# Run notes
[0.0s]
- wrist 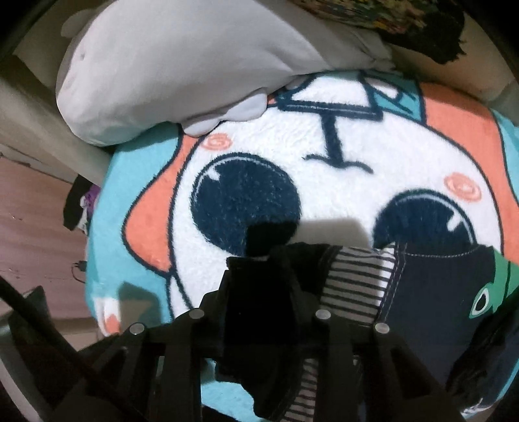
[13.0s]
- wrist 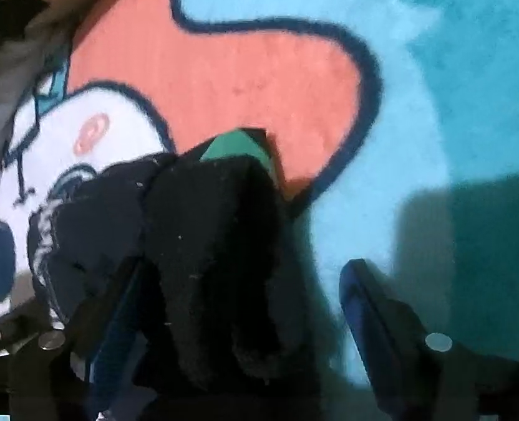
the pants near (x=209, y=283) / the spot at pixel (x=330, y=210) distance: 5.1 cm
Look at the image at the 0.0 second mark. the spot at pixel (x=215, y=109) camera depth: 17.6 cm
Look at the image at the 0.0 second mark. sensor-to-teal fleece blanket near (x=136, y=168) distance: 22.4 cm
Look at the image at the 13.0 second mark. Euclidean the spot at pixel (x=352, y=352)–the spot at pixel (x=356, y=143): 7.3 cm
